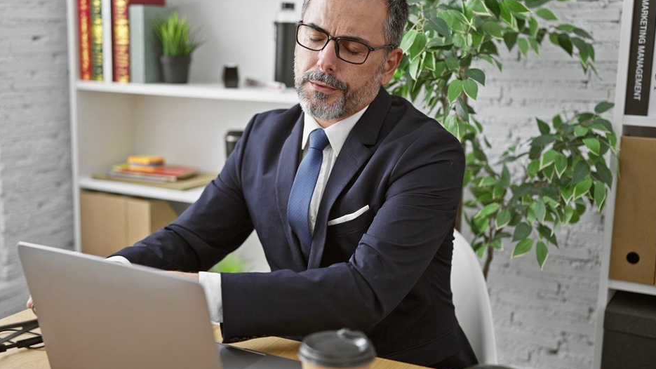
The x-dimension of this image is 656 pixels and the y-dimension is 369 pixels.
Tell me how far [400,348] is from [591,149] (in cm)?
74

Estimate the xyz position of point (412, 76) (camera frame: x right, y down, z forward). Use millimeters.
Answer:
(208, -264, 1962)

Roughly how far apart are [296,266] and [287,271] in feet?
1.11

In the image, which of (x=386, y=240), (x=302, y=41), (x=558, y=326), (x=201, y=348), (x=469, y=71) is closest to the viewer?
(x=201, y=348)

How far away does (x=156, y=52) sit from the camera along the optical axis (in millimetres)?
2832

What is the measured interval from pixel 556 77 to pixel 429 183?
117 cm

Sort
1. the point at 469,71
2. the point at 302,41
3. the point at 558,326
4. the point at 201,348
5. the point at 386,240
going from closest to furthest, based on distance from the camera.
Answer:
the point at 201,348
the point at 386,240
the point at 302,41
the point at 469,71
the point at 558,326

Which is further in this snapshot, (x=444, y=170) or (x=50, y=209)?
(x=50, y=209)

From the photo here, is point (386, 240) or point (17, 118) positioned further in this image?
point (17, 118)

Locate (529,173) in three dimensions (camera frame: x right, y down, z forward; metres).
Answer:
(0.53, -0.03, 2.11)

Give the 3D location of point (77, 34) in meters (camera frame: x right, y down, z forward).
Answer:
(-0.92, -0.55, 2.89)

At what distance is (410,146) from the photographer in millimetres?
1577

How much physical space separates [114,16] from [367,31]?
145cm

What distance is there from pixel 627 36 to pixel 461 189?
685 millimetres

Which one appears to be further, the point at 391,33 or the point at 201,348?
the point at 391,33

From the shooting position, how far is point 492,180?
224 centimetres

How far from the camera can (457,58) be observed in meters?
2.06

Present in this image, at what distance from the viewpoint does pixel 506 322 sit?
2.73 metres

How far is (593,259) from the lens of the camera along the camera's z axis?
2.58 metres

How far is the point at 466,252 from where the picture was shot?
1.80m

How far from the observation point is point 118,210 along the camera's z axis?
114 inches

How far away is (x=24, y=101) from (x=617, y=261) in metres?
2.04

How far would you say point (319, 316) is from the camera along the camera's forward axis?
4.28 ft
